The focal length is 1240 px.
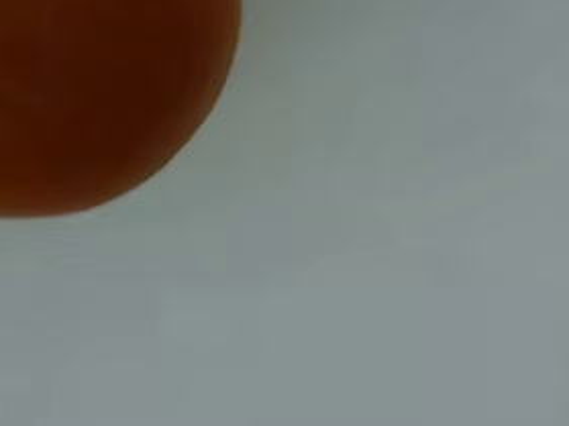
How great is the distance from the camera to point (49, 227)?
0.19m

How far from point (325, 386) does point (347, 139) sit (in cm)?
4.2

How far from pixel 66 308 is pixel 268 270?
0.108ft

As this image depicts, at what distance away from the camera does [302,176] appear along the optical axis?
0.20m

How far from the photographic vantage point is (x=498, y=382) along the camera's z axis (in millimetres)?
213

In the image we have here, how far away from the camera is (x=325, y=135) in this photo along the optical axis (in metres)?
0.20

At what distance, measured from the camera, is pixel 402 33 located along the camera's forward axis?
0.632ft

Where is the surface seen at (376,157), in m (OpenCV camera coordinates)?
(0.014, -0.009, 0.198)

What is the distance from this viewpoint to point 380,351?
0.681 feet

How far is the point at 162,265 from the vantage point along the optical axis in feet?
0.65

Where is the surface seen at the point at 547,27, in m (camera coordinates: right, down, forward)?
(0.040, -0.029, 0.196)

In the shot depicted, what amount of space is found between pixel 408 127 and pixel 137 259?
4.8cm

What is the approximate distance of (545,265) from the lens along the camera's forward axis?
208 mm

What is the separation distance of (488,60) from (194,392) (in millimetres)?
71

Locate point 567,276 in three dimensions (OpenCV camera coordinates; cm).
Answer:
(4.5, 1.0, 20.9)

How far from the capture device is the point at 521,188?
0.666ft

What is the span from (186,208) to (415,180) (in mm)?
37

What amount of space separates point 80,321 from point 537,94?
80mm
